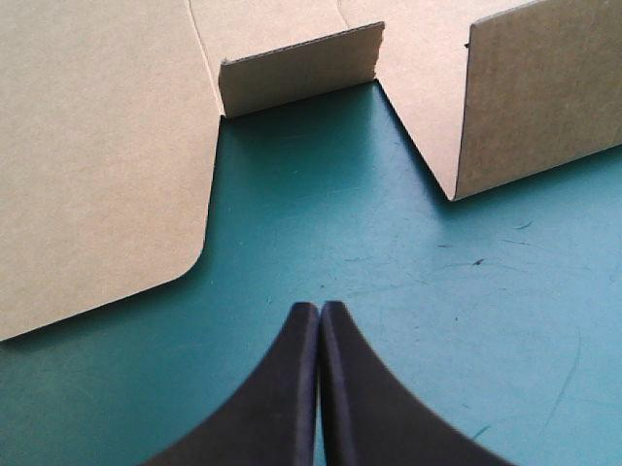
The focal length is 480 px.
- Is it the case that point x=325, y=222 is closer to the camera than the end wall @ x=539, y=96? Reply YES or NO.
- NO.
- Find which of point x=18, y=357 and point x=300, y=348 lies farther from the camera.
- Point x=18, y=357.
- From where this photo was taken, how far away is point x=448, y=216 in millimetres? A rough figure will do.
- 257 millimeters.
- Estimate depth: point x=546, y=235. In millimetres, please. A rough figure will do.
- 248 millimeters.
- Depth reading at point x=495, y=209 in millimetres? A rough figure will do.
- 257 millimeters.
